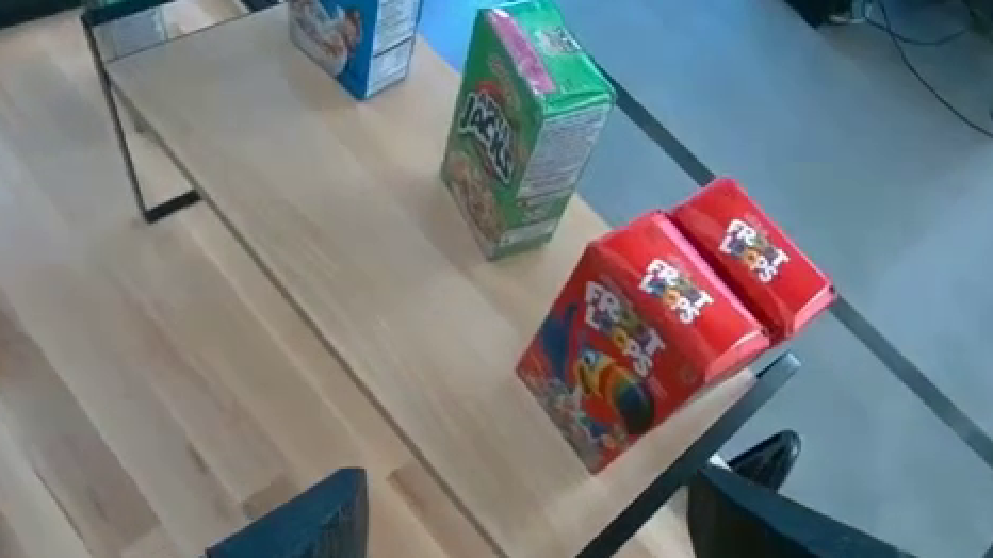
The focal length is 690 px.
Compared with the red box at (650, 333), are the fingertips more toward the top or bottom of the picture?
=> Bottom.
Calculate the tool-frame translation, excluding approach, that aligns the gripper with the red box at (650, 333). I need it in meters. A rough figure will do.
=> right by 0.06, down by 0.03
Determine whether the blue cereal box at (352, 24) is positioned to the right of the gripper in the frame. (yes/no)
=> No.
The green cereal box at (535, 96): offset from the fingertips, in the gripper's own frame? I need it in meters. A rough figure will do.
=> right by 0.02, up by 0.07, forward by 0.24
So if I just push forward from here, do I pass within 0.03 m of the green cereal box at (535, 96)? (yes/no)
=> No.
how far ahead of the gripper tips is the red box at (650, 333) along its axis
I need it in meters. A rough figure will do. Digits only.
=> 0.18
